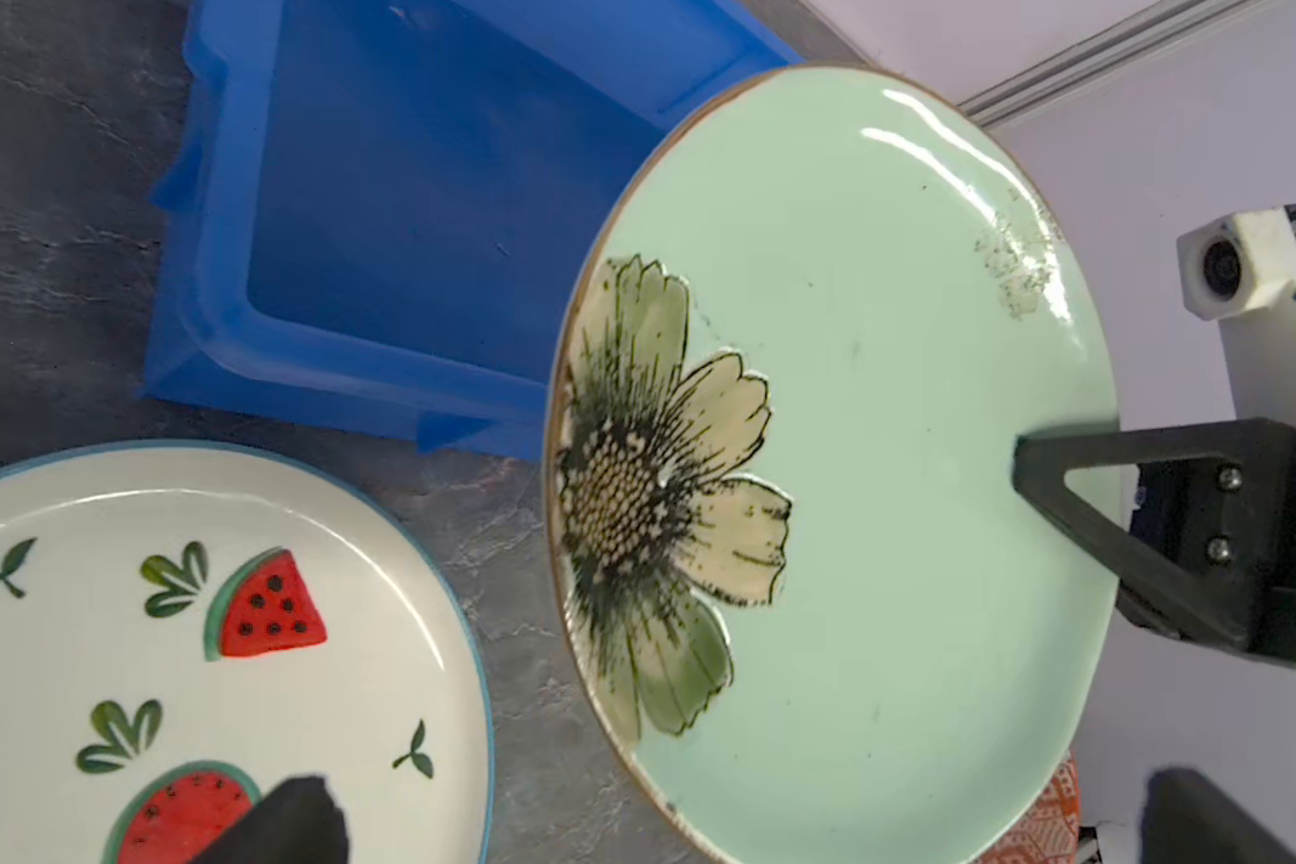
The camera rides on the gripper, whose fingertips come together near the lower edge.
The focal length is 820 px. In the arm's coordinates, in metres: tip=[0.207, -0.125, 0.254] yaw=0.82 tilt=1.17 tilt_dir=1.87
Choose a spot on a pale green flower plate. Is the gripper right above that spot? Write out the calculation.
Pale green flower plate: at (835, 621)
Going straight down, the gripper lands at: (87, 817)
Gap right in the picture ≈ 0.113 m
Gap up in the picture ≈ 0.042 m
Picture right, in the arm's axes = (cos(yaw), sin(yaw)) = (cos(0.82), sin(0.82)) = (0.682, 0.731)
Picture up, in the arm's axes = (-sin(yaw), cos(yaw)) = (-0.731, 0.682)
Move = gap right · picture right + gap up · picture up = 0.113 · (0.682, 0.731) + 0.042 · (-0.731, 0.682) = (0.046, 0.111) m
New position = tip + move = (0.207, -0.125) + (0.046, 0.111) = (0.253, -0.014) m
Length of the move = √(0.046² + 0.111²) = 0.120 m
Lined up (within 0.02 m)? 0.120 ≥ 0.02, so no
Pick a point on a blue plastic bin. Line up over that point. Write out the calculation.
Blue plastic bin: at (454, 39)
Going straight down, the gripper lands at: (87, 817)
Gap right in the picture ≈ 0.063 m
Gap up in the picture ≈ 0.320 m
Picture right, in the arm's axes = (cos(yaw), sin(yaw)) = (cos(0.82), sin(0.82)) = (0.682, 0.731)
Picture up, in the arm's axes = (-sin(yaw), cos(yaw)) = (-0.731, 0.682)
Move = gap right · picture right + gap up · picture up = 0.063 · (0.682, 0.731) + 0.320 · (-0.731, 0.682) = (-0.191, 0.264) m
New position = tip + move = (0.207, -0.125) + (-0.191, 0.264) = (0.016, 0.139) m
Length of the move = √((-0.191)² + 0.264²) = 0.326 m
Lined up before moving (within 0.02 m)? 0.326 ≥ 0.02, so no
